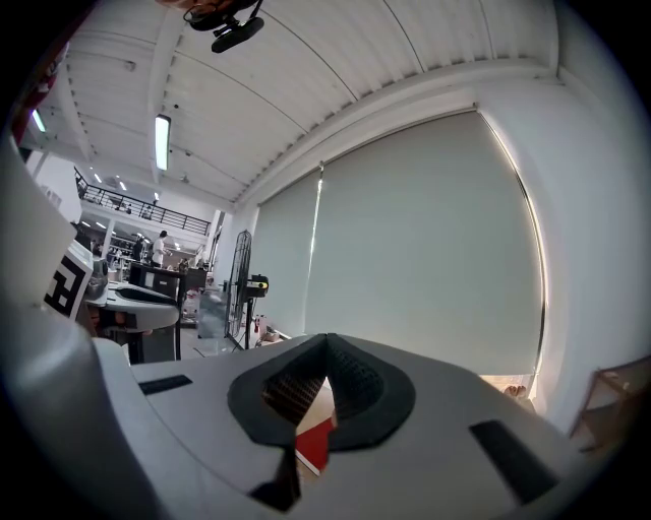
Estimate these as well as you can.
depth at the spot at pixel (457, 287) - 0.71 meters
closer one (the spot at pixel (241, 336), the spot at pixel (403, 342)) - the spot at pixel (403, 342)
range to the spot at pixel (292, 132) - 1.61 meters
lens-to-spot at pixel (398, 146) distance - 1.12 meters
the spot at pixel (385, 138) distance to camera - 1.23 meters
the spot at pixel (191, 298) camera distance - 2.37 meters
